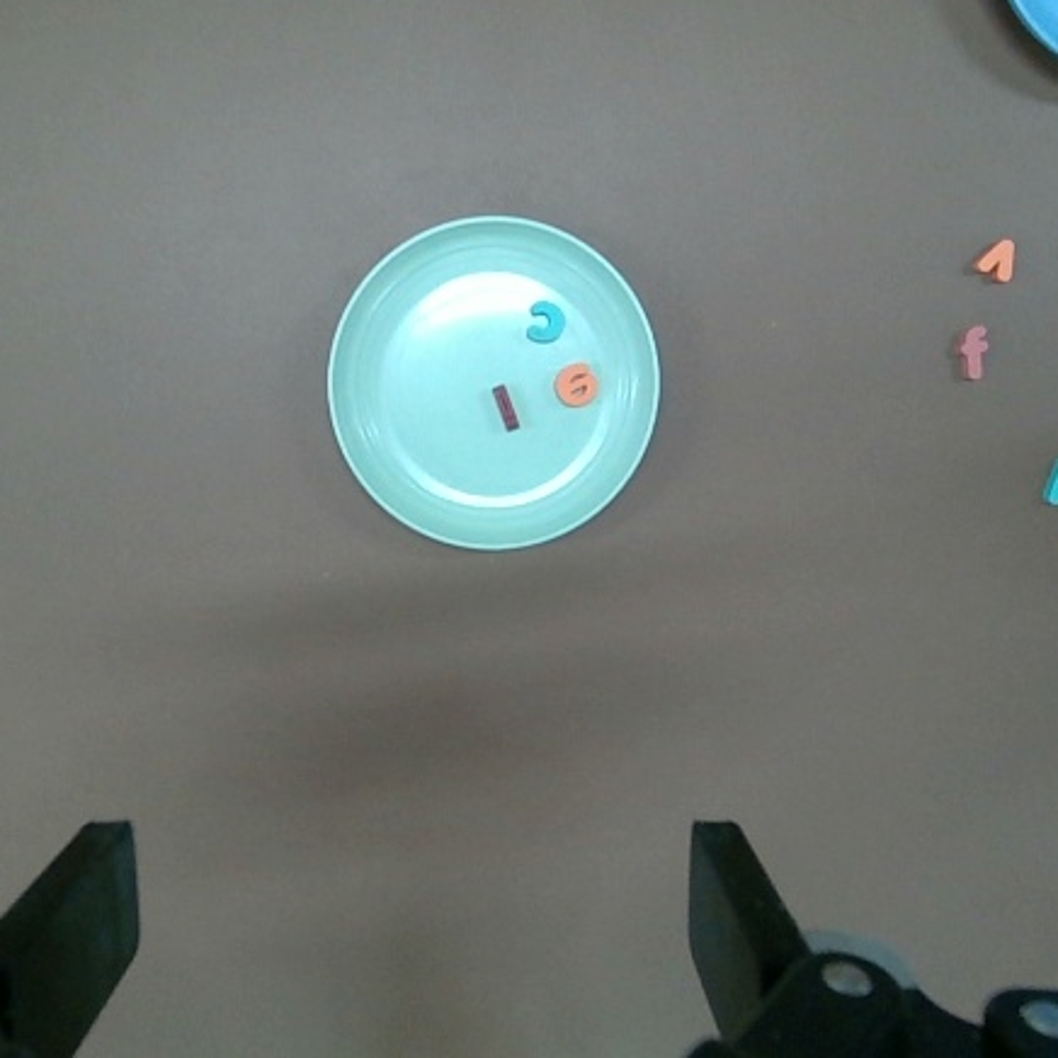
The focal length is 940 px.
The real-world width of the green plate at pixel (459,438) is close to 19.6cm.
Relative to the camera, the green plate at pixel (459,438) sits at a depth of 58.4cm.
